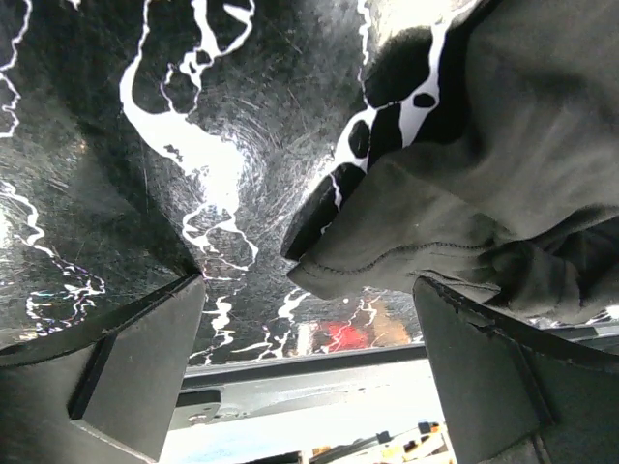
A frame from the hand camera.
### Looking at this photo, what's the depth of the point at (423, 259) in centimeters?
16.1 centimeters.

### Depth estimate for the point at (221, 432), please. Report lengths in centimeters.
40.9 centimeters.

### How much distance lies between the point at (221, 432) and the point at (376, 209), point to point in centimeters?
38.5 centimeters.

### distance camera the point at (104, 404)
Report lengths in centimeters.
8.0 centimeters.

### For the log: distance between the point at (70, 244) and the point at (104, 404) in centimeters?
5.9 centimeters.

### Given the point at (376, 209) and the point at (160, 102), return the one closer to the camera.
The point at (160, 102).

